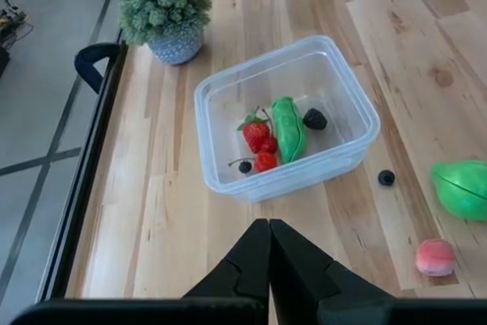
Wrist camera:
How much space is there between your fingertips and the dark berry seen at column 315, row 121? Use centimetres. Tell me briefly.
The gap is 27.3 cm.

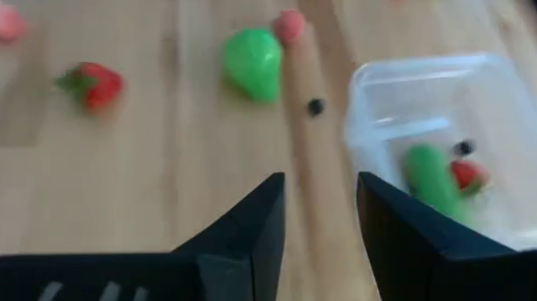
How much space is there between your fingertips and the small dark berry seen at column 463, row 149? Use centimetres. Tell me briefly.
The gap is 25.7 cm.

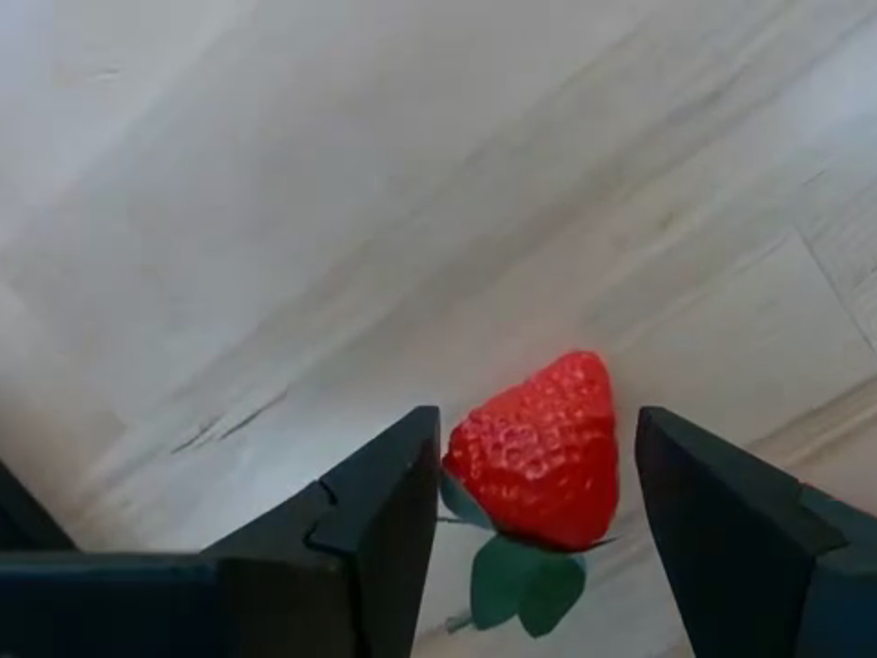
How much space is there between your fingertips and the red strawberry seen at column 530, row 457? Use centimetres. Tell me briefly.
The gap is 1.5 cm.

